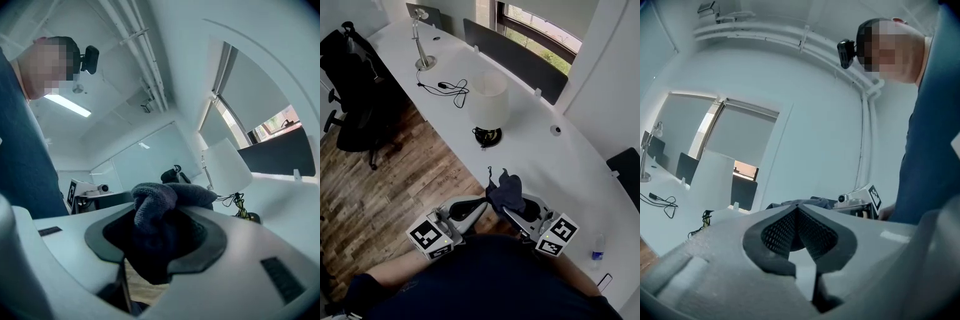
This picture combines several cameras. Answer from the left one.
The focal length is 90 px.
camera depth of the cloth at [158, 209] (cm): 7
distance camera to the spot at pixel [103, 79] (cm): 149
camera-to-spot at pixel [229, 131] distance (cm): 107
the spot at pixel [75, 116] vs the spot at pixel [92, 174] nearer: spot at pixel [75, 116]
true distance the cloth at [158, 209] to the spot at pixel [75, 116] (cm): 408
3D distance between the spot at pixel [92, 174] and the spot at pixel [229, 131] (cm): 464
